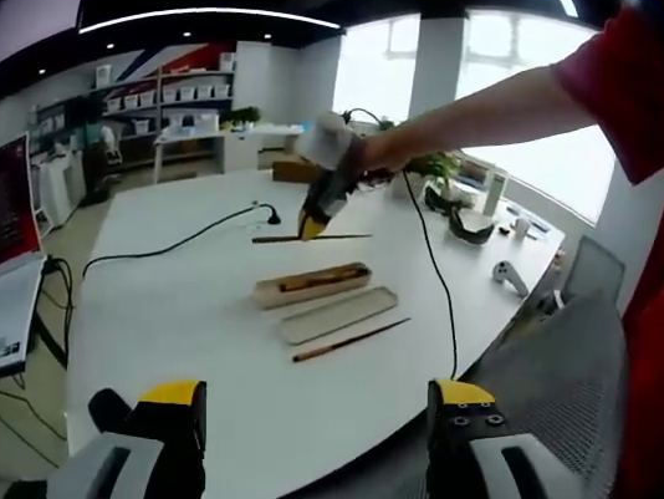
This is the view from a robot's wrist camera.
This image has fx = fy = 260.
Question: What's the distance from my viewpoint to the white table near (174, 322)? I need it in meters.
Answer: 0.369

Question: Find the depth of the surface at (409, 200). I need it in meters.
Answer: 1.086

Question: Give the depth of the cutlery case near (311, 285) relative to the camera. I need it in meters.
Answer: 0.497

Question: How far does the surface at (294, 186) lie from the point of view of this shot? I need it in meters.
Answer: 1.044

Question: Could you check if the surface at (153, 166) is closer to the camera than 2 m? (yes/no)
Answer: no

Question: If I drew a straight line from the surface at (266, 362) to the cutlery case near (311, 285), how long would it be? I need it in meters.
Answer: 0.188

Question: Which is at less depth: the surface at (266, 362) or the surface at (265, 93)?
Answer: surface at (266, 362)

